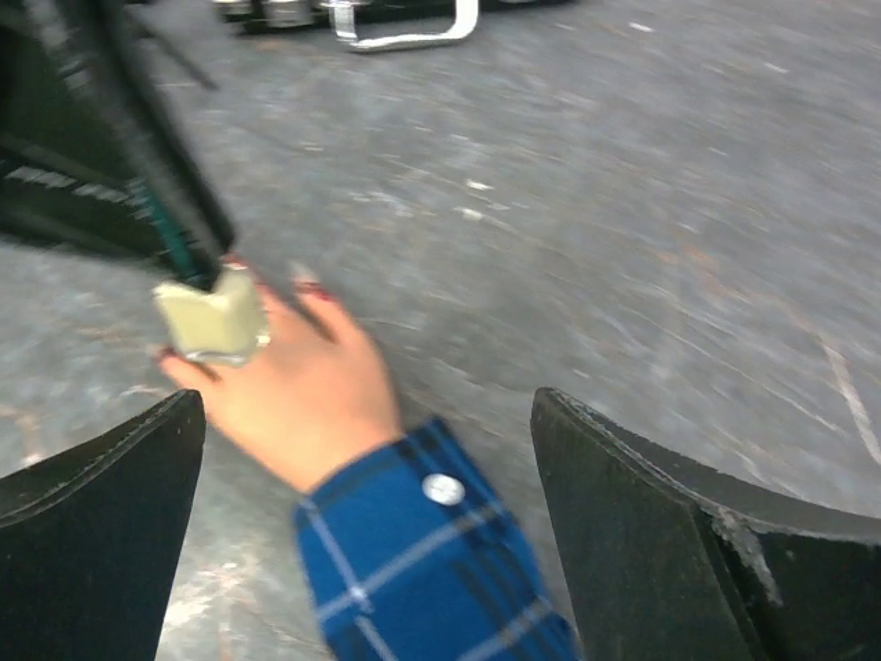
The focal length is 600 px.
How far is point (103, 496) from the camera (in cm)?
9.7
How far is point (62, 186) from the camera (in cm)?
17.2
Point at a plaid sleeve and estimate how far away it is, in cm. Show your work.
Position in the image: (415, 551)
Edges: (322, 629), (519, 531)
Size in the image = sqrt((519 - 322)^2 + (629 - 531)^2) = 220 px
Real size: about 8.3 cm
Distance = focal length * real size / size in the image = 600 * 8.3 / 220 = 22.6 cm
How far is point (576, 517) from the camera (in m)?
0.120
